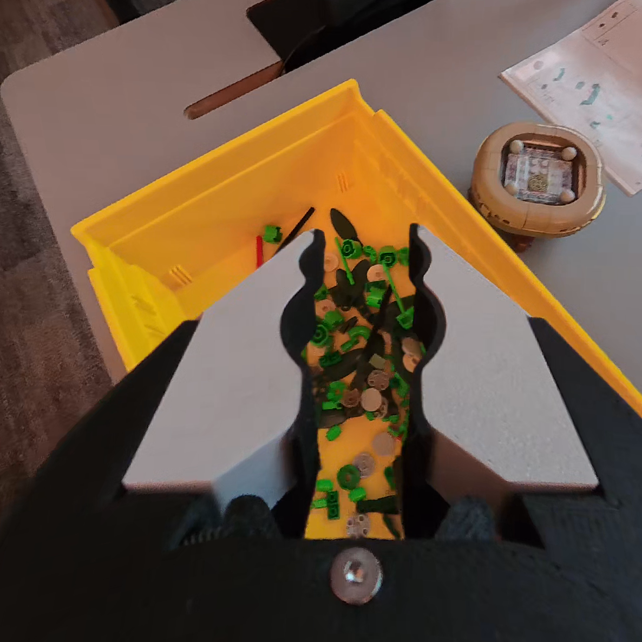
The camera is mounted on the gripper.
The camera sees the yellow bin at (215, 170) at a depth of 29.9 centimetres.
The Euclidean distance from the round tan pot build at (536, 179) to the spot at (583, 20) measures 25.3 centimetres.
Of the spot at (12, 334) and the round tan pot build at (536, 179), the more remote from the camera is the spot at (12, 334).
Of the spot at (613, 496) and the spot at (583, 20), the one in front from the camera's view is the spot at (613, 496).
